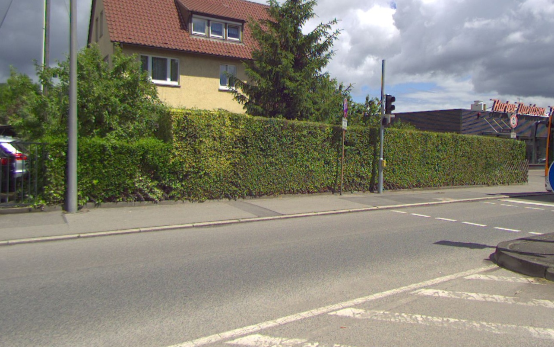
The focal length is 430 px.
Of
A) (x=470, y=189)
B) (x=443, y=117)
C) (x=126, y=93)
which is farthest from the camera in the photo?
(x=443, y=117)

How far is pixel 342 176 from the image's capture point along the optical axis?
1336 cm

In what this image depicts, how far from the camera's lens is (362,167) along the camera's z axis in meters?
13.9

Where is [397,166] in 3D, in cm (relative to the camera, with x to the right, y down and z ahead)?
(420, -24, 1471)

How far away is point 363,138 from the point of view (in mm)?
13726

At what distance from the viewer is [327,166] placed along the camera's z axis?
1299 centimetres

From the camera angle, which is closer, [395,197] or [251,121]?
[251,121]

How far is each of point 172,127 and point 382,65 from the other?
7.26 metres

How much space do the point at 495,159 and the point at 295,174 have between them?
10.5 meters

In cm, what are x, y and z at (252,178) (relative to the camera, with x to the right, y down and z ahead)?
(-65, 14, 1155)

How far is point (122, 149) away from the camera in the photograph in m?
9.70

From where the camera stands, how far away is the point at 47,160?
29.4 ft

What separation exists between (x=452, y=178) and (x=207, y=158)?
10439 millimetres

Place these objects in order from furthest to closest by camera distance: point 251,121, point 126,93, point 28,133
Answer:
1. point 251,121
2. point 126,93
3. point 28,133

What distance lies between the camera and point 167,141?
10.2 m

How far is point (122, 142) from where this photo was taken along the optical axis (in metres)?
9.69

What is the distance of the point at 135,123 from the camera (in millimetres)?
12093

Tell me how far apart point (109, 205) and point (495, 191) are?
1243 centimetres

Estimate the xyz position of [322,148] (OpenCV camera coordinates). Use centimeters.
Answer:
(139, -73, 1289)

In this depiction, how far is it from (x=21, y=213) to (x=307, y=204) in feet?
20.2

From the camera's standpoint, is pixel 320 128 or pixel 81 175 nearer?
pixel 81 175

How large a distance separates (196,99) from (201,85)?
2.73 ft

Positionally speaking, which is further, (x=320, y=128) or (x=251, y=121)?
(x=320, y=128)
